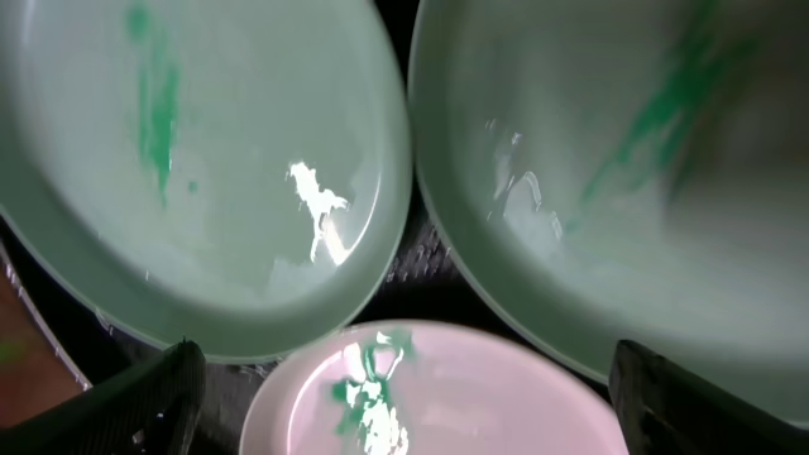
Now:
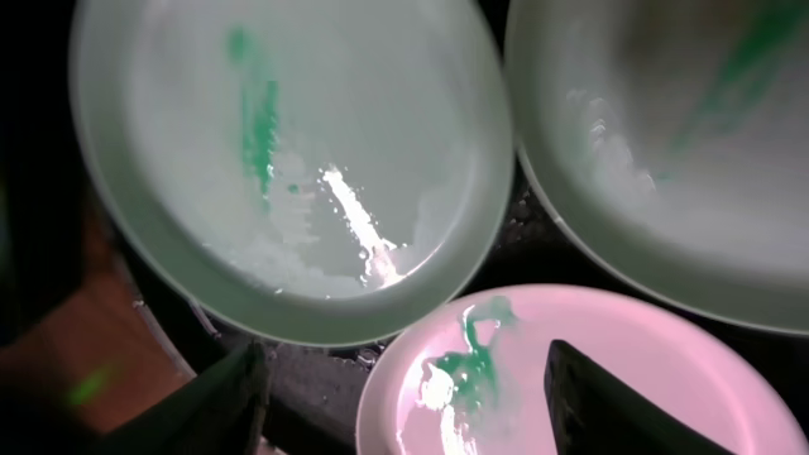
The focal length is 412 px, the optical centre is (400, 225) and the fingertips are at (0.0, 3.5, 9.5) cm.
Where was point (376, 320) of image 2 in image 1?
[269, 336]
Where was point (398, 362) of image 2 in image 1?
[292, 379]
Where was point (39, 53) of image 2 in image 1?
out of view
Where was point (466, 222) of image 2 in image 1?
[367, 246]
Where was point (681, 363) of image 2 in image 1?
[577, 420]
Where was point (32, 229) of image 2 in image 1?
out of view
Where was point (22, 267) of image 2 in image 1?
out of view
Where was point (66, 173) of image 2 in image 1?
out of view
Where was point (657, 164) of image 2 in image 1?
[566, 213]
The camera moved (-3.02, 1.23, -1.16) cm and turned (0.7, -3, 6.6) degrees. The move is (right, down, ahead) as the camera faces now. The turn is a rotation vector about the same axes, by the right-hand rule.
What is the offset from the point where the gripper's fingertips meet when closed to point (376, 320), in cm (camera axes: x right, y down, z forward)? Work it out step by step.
Match in image 1: (269, 336)
Lens distortion: small
Without the rotation = (269, 336) rotated by (-0.7, 3, -6.6) degrees = (306, 353)
Parallax in x = 306 - 376 = -70 px
Pixels from centre = 306 - 400 = -94 px
Depth = (focal length × move right - pixels from centre × move ahead) / parallax = (412 × (-3.02) - (-94) × (-1.16)) / (-70) = (-1244.24 - 109.04) / (-70) = -1353.28 / (-70) = 19.3 cm
Right of the camera = (x - centre x) × depth / focal length = (376 - 400) × 19.3 / 412 = -1.1 cm
Down from the camera = (y - centre y) × depth / focal length = (320 - 225) × 19.3 / 412 = 4.5 cm
From the fingertips = (right, down, depth) - fingertips = (-1.1, 4.5, 19.3) - (0.0, 3.5, 9.5) = (-1.1, 1.0, 9.8) cm
Would closing now pinch that exact spot? no
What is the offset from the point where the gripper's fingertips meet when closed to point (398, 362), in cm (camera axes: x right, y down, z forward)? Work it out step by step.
Match in image 1: (292, 379)
Lens distortion: small
Without the rotation = (292, 379) rotated by (-0.7, 3, -6.6) degrees = (333, 393)
Parallax in x = 333 - 398 = -65 px
Pixels from centre = 333 - 400 = -67 px
Depth = (focal length × move right - pixels from centre × move ahead) / parallax = (412 × (-3.02) - (-67) × (-1.16)) / (-65) = (-1244.24 - 77.72) / (-65) = -1321.96 / (-65) = 20.3 cm
Right of the camera = (x - centre x) × depth / focal length = (398 - 400) × 20.3 / 412 = -0.1 cm
Down from the camera = (y - centre y) × depth / focal length = (362 - 225) × 20.3 / 412 = 6.8 cm
From the fingertips = (right, down, depth) - fingertips = (-0.1, 6.8, 20.3) - (0.0, 3.5, 9.5) = (-0.1, 3.3, 10.8) cm
Would closing now pinch that exact spot? no
